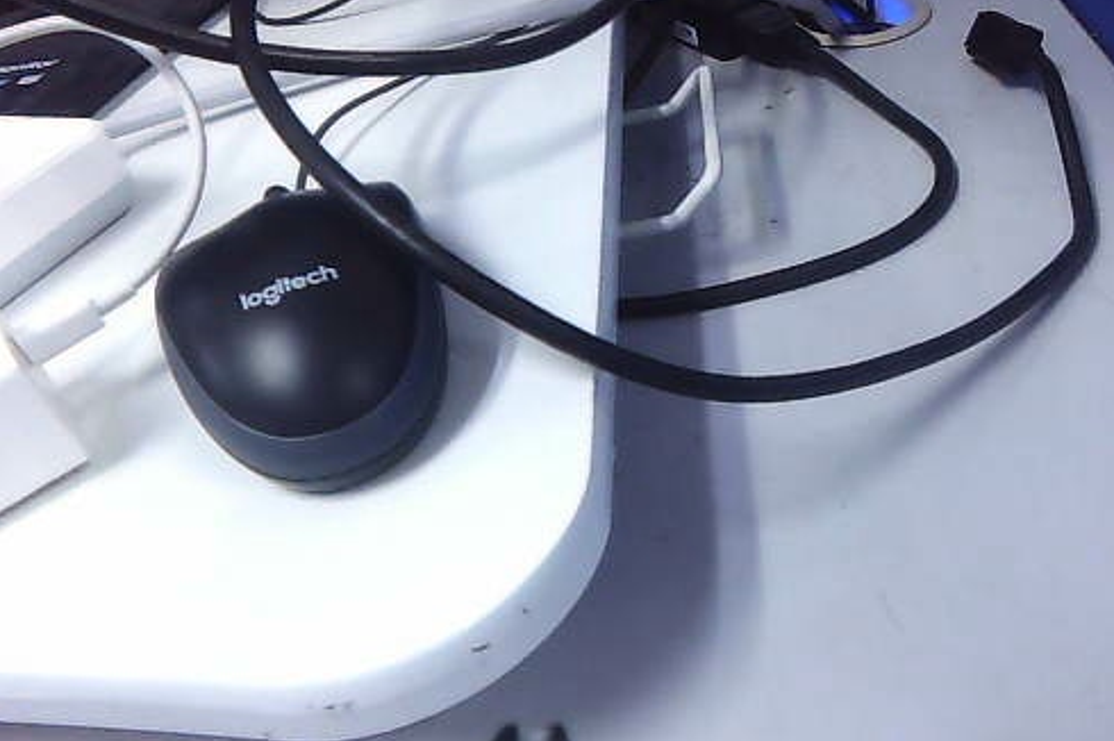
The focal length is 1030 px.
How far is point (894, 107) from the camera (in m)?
0.415
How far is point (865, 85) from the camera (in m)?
0.429
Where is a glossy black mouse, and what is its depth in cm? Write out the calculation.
Position in the image: (303, 335)
Edges: (209, 434), (392, 251)
Apparent span = √((392 - 209)² + (434 - 251)²) = 259 px
Actual span ≈ 5.3 cm
Distance = focal length × actual span / apparent span = 1030 × 5.3 / 259 = 21.1 cm
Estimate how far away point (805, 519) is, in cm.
26.3
